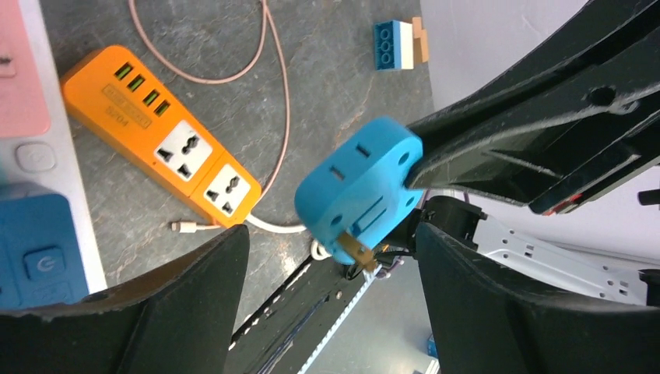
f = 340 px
the white power strip at column 37, row 157 side relative to gripper (left/right): left
gripper lateral delta to the orange power strip at column 117, row 99: left 13.5 cm
the orange power strip at column 117, row 99 along-axis offset from the gripper tips: 9.7 cm
the white power strip at column 37, row 157 offset from the fingertips along pointing direction: 5.0 cm
